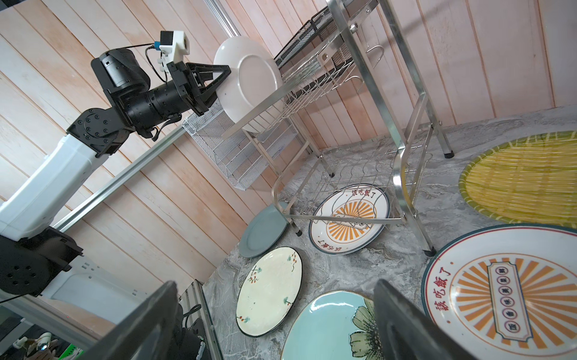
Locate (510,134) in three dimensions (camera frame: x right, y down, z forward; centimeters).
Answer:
(45.0, -7.8, 38.7)

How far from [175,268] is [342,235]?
656 millimetres

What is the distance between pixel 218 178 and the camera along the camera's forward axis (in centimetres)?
85.0

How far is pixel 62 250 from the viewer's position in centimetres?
35.7

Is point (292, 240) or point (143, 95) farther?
point (292, 240)

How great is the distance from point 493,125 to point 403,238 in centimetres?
30.8

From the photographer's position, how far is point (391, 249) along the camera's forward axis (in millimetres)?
376

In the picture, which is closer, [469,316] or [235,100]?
[469,316]

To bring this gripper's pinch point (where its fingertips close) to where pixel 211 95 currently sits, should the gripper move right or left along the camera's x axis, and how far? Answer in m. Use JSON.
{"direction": "left", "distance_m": 0.131}

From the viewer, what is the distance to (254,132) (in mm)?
498

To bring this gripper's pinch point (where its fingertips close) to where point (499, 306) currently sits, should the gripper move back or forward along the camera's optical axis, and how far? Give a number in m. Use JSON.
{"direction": "forward", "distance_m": 0.146}

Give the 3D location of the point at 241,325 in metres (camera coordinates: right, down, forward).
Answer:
(-0.081, 0.316, 0.459)

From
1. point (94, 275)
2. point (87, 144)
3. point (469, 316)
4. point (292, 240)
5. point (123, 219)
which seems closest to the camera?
point (469, 316)

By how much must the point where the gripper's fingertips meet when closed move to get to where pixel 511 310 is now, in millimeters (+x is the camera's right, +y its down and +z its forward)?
(270, 93, 138)

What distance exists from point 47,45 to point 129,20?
24.7 centimetres

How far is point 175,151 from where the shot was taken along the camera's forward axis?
2.530 feet

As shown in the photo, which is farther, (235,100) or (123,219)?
(123,219)

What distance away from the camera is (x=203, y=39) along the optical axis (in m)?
0.817

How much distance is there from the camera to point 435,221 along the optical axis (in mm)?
363

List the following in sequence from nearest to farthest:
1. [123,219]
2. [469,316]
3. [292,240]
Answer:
1. [469,316]
2. [292,240]
3. [123,219]

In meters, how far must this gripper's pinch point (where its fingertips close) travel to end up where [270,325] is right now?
0.401

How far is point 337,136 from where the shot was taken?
86.3 centimetres

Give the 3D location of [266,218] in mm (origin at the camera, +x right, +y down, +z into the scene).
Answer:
(-41, 145, 760)

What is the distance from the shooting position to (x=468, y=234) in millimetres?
308

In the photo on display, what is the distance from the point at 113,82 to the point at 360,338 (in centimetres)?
56.5

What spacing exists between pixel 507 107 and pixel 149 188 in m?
1.019

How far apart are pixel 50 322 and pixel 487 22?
125.1cm
